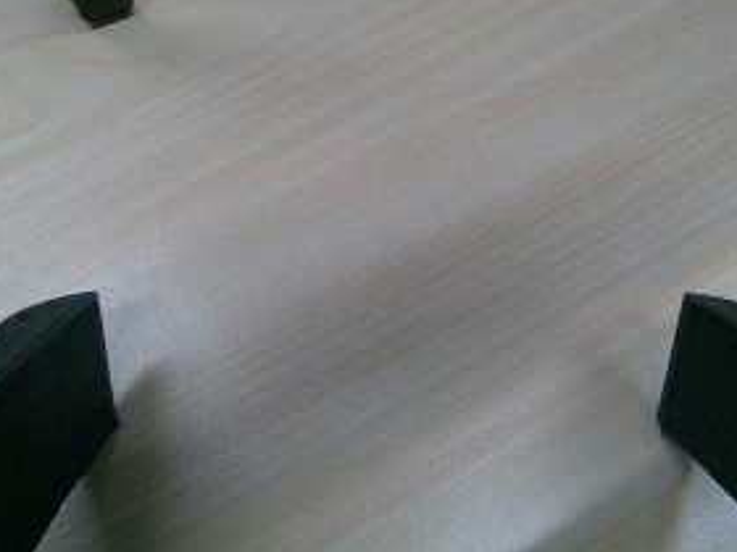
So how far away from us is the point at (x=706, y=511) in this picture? 9.6 centimetres, roughly.
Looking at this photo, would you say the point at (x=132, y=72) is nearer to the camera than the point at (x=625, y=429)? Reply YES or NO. NO.
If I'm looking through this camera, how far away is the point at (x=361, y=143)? That's 12.7 centimetres.
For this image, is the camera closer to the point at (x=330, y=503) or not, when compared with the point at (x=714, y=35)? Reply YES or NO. YES.
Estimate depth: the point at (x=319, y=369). 10.3 centimetres from the camera.
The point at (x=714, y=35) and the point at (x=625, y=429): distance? It comes to 10.6 centimetres.
